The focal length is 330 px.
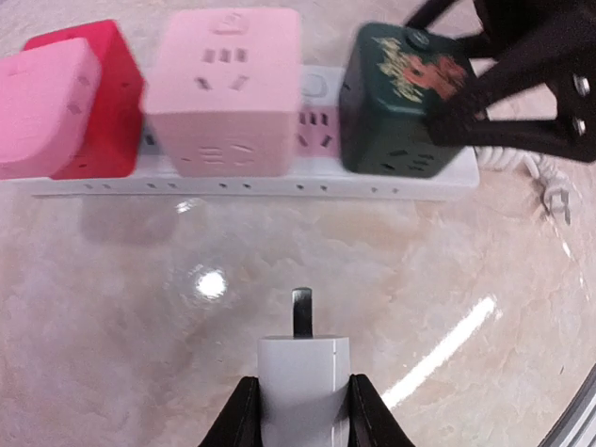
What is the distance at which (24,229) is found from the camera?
175 millimetres

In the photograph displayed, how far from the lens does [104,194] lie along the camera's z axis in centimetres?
18.5

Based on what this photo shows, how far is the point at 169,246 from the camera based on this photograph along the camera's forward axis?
18.3 cm

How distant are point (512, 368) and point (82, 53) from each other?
291 millimetres

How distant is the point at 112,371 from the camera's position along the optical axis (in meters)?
0.160

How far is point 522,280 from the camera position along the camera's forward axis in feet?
0.645

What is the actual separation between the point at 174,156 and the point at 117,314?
102 millimetres

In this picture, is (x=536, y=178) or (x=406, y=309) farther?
(x=536, y=178)

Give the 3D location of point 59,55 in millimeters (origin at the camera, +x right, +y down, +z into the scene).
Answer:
(-91, -64, 93)

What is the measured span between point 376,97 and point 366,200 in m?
0.092

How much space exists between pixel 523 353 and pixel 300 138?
0.677 feet

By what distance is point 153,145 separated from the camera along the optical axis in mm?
169

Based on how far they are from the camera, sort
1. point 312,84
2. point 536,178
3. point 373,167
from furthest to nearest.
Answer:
point 536,178, point 312,84, point 373,167

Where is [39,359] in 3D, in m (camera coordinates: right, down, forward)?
(-0.165, 0.087, 0.154)

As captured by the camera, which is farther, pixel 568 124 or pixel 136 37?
pixel 136 37

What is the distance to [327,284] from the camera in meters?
0.186

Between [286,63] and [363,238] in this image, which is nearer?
[286,63]

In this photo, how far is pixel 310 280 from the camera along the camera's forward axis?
18.5 centimetres

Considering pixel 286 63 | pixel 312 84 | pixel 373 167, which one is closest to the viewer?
pixel 286 63

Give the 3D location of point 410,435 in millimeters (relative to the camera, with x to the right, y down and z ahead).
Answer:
(67, 127, 164)

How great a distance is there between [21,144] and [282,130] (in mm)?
98

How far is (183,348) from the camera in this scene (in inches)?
6.64

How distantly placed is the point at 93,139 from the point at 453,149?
0.158 metres
